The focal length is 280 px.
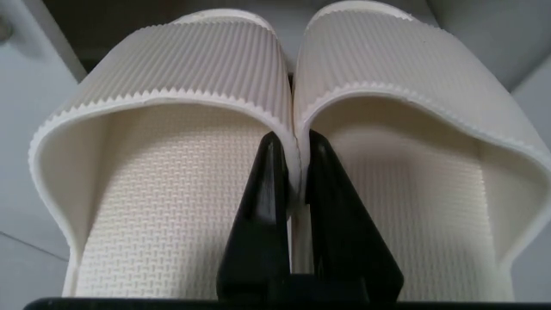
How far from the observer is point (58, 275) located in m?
0.651

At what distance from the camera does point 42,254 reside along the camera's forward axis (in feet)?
2.229

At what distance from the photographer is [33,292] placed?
63.3cm
